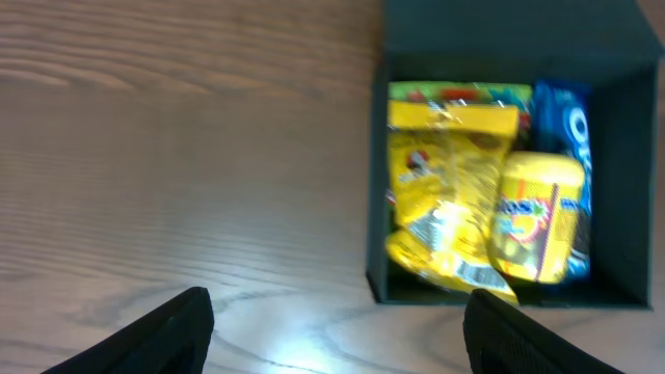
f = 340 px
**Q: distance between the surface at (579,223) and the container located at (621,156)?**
about 6.2 centimetres

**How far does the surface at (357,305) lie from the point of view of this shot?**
about 31.7 centimetres

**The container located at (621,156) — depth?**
about 26.4 centimetres

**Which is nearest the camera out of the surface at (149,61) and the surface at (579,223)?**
the surface at (579,223)

